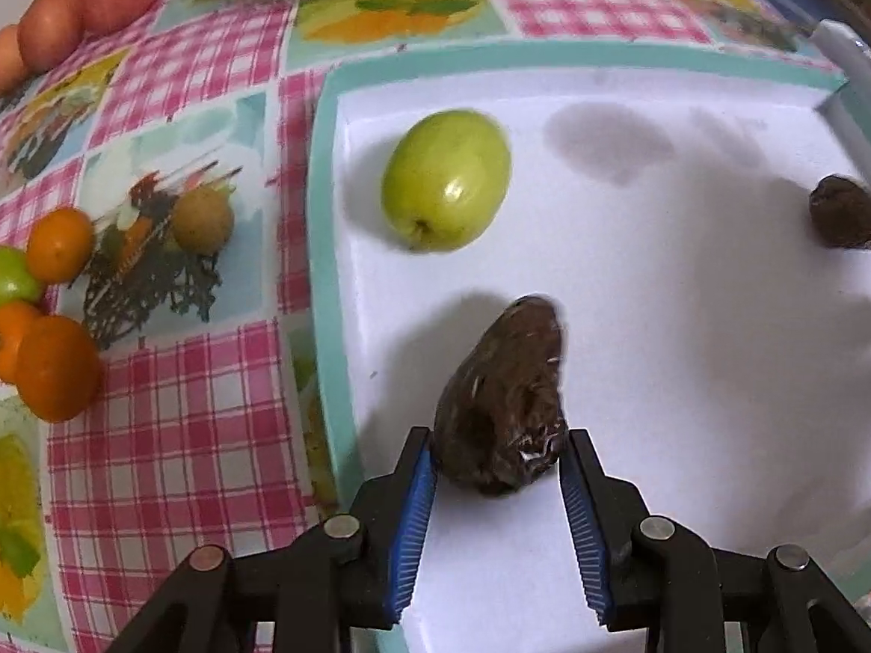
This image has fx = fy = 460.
Query: How wide is the green fruit seen at 445,179, so I know how far to open the claw?
[1] 7 millimetres
[2] 38 millimetres
[3] 12 millimetres
[4] 22 millimetres
Result: [2] 38 millimetres
Query: closer one? the white tray seen at 740,375 / the green fruit seen at 445,179
[1] the white tray
[2] the green fruit
Result: [2] the green fruit
